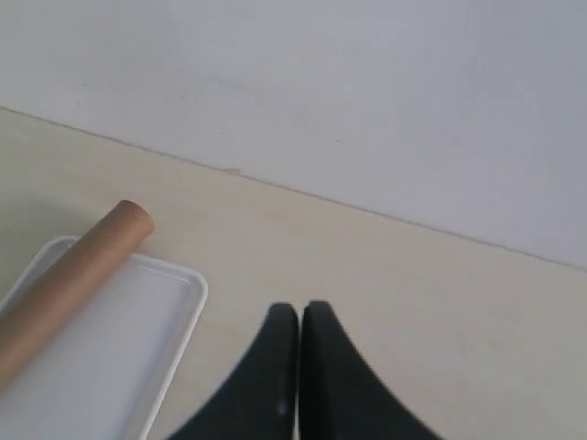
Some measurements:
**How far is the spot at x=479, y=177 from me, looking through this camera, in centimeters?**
67.1 cm

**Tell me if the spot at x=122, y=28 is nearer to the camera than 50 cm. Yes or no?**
no

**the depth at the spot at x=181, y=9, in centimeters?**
61.0 cm

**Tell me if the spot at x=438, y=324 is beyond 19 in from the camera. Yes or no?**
yes

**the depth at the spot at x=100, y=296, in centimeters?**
63.7 cm

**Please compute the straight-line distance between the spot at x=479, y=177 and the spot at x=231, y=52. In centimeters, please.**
33.3 cm

